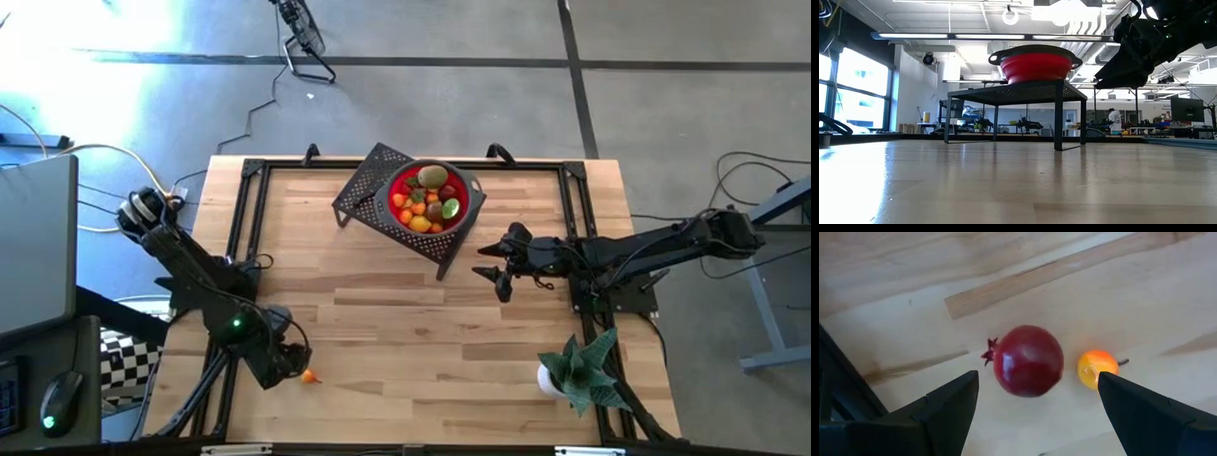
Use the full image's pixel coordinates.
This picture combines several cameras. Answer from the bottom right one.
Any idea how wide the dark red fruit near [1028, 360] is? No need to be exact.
2 inches.

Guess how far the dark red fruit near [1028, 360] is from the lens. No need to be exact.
5 inches.

